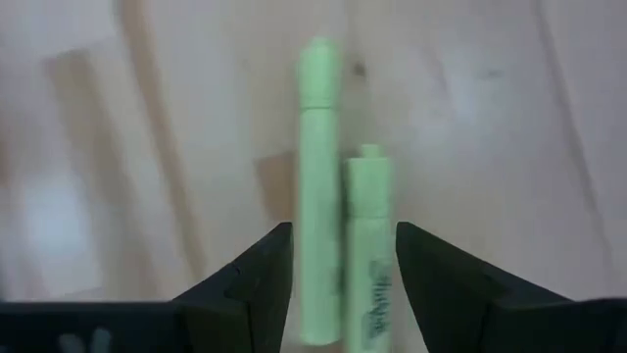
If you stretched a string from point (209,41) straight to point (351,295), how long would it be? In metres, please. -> 0.127 m
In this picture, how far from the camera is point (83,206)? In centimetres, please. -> 15.1 cm
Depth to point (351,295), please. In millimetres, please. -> 129 mm
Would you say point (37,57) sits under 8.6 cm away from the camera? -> No
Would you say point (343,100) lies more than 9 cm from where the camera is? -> Yes
